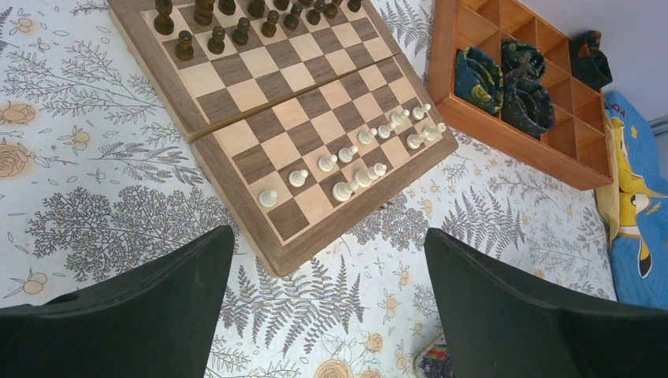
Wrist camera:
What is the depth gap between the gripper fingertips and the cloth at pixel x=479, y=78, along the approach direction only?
305 mm.

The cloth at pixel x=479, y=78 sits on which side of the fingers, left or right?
Right.

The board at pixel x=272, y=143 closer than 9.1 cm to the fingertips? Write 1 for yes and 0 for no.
0

